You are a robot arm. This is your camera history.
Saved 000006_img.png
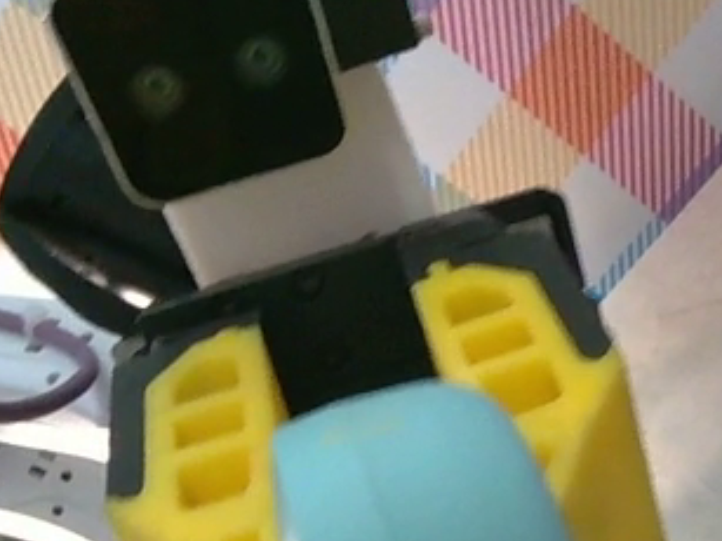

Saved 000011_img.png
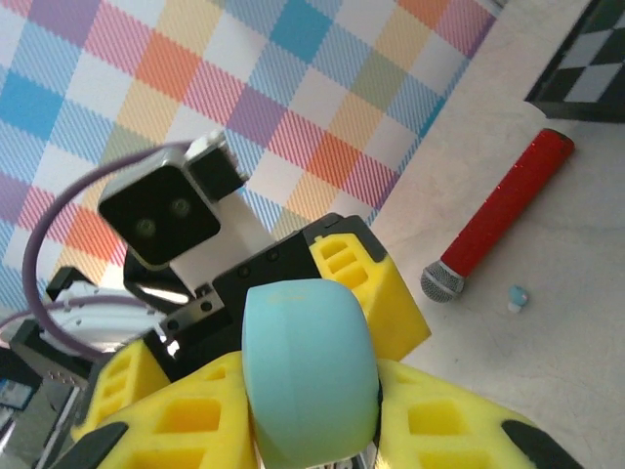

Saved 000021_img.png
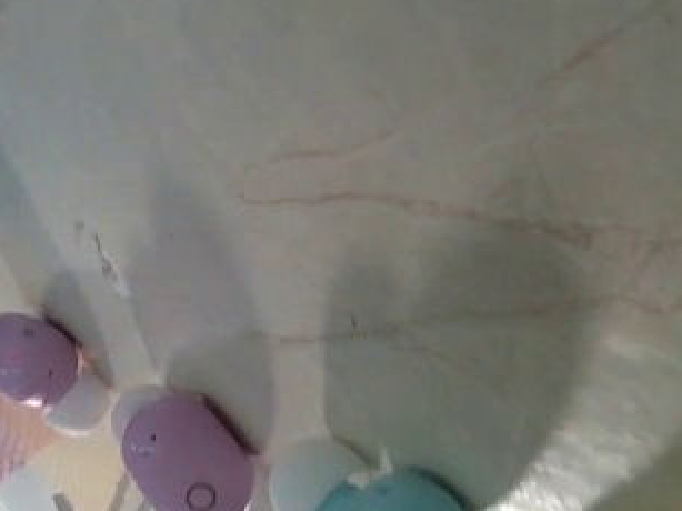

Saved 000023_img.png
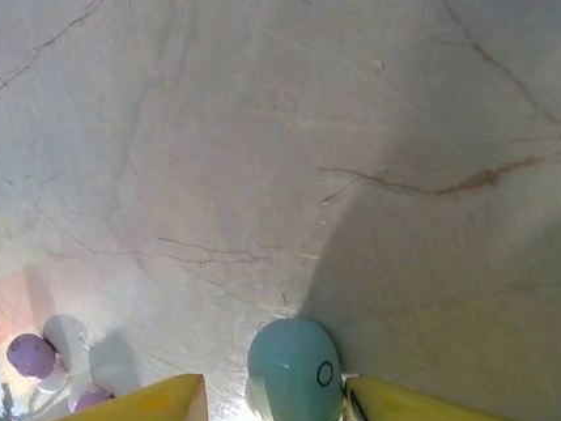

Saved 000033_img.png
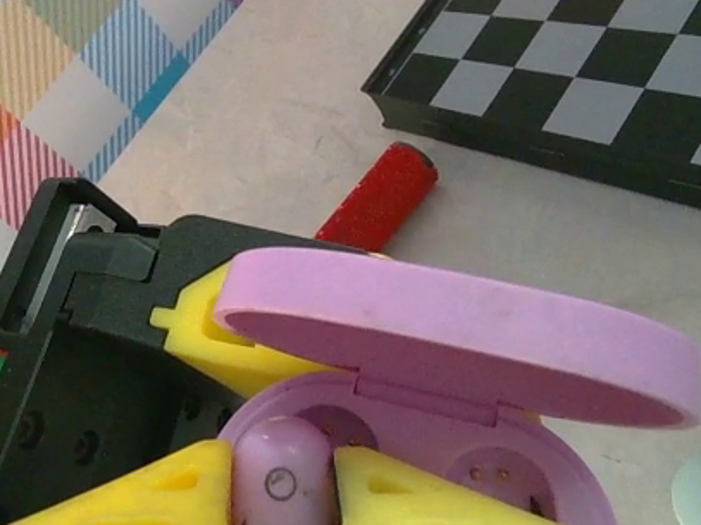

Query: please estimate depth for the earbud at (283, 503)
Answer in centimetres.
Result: ~8.2 cm.
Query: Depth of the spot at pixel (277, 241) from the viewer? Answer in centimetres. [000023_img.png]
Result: ~8.9 cm.
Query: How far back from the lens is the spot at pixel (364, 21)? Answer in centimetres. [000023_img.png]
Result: ~6.2 cm.
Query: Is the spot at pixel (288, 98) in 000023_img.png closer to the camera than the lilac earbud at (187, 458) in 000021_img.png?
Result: Yes.
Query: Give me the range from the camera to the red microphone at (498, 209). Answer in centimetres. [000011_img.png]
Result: ~43.5 cm.
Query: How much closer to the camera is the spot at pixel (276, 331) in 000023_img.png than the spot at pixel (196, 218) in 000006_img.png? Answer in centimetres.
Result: 9.0 cm.
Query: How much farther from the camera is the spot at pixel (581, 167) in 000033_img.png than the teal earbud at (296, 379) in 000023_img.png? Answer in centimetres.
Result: 32.2 cm.
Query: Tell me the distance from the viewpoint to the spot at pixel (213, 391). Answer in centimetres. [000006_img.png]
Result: ~15.6 cm.
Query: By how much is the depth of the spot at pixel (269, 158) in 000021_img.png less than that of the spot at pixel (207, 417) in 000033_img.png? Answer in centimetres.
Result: 7.1 cm.
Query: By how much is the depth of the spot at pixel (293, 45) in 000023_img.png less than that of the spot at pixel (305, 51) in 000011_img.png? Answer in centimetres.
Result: 63.6 cm.
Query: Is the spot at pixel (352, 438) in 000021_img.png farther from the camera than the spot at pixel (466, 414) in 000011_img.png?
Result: Yes.
